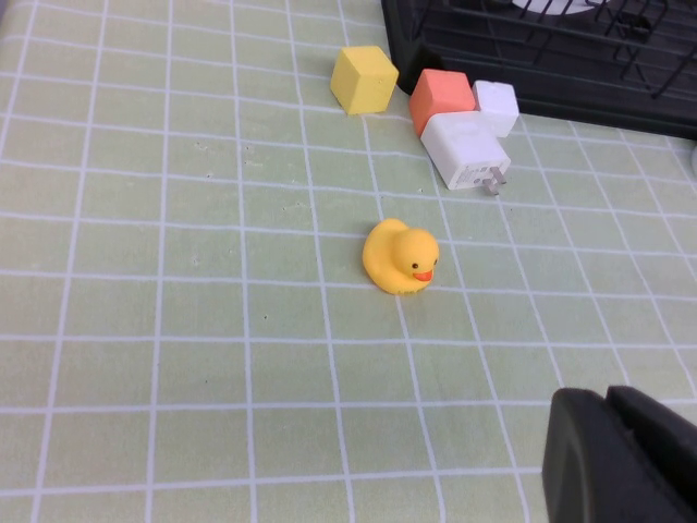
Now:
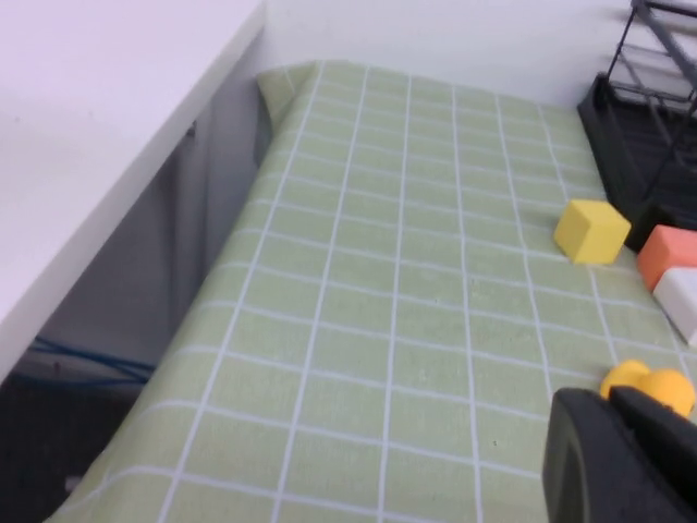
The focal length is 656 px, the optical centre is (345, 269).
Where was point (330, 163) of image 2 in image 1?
[82, 15]
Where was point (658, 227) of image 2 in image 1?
[425, 71]
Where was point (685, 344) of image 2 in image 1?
[445, 189]
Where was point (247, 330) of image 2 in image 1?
out of view
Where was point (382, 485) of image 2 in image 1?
[155, 380]
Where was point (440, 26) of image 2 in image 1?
out of view
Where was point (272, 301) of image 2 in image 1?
[25, 200]
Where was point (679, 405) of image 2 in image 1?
[423, 261]
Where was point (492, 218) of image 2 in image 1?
[269, 69]
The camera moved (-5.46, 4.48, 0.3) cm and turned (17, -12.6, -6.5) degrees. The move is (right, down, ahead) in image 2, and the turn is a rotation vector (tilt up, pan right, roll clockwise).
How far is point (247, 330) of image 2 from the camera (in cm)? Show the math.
Match in image 1: out of view, so can't triangulate
Depth by eye ≈ 39.6 cm
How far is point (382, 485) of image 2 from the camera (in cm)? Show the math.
Match in image 1: (155, 380)
Lens distortion: small
Without the rotation = (155, 380) rotated by (-17, 12.6, 6.5) degrees = (271, 572)
Parallax in x = 271 - 382 = -111 px
Pixels from centre = 271 - 345 = -74 px
Depth = (focal length * move right - pixels from centre * move ahead) / parallax = (656 * (-5.46) - (-74) * 0.3) / (-111) = (-3581.76 - (-22.2)) / (-111) = -3559.56 / (-111) = 32.1 cm
